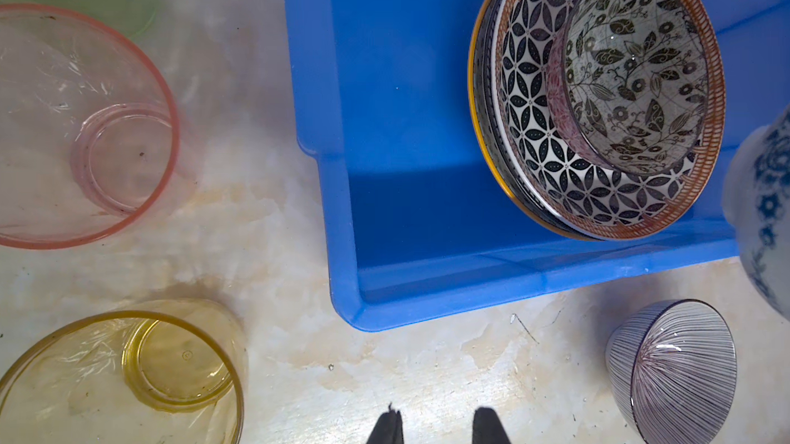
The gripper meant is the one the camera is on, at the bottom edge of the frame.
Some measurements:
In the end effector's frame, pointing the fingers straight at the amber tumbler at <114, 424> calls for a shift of 16.8 cm to the left and 9.1 cm down.
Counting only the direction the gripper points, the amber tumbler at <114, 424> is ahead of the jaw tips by 7.3 cm.
